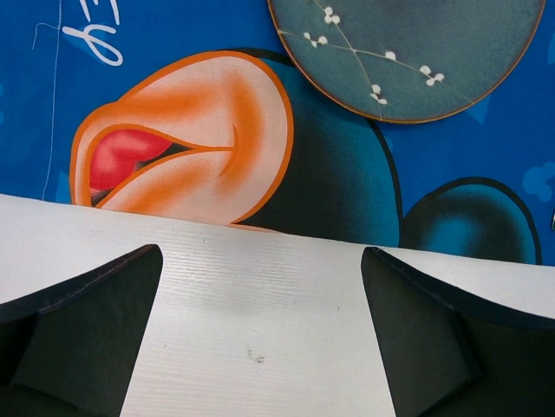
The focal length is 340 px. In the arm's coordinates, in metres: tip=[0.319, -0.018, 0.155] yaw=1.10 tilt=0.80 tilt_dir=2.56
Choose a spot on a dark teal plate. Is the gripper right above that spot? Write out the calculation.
Dark teal plate: at (397, 61)
Going straight down, the gripper lands at: (249, 219)
Error right in the image ≈ 0.118 m
Error up in the image ≈ 0.127 m
Image right, in the arm's axes = (cos(yaw), sin(yaw)) = (cos(1.10), sin(1.10)) = (0.454, 0.891)
Image up, in the arm's axes = (-sin(yaw), cos(yaw)) = (-0.891, 0.454)
Move = error right · image right + error up · image up = 0.118 · (0.454, 0.891) + 0.127 · (-0.891, 0.454) = (-0.060, 0.163) m
New position = tip + move = (0.319, -0.018) + (-0.060, 0.163) = (0.259, 0.145) m
Length of the move = √((-0.060)² + 0.163²) = 0.174 m
Lined up (within 0.02 m)? 0.174 ≥ 0.02, so no
